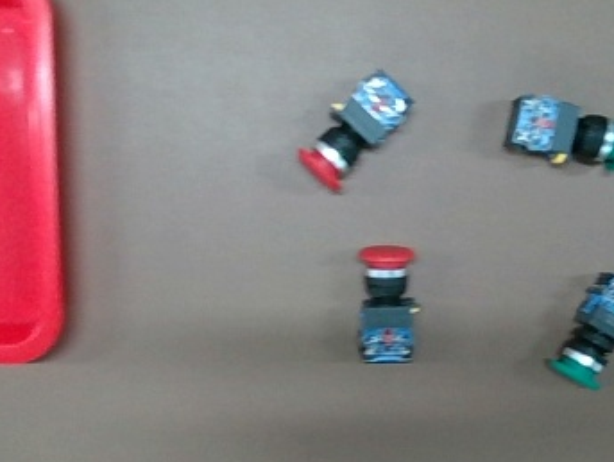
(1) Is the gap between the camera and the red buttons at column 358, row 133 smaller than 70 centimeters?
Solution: yes
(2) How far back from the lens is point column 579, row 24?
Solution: 48.3 centimeters
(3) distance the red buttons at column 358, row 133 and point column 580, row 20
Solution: 17.3 centimeters
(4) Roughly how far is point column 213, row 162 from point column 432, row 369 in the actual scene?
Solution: 21.4 centimeters
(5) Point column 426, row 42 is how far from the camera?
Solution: 48.3 centimeters
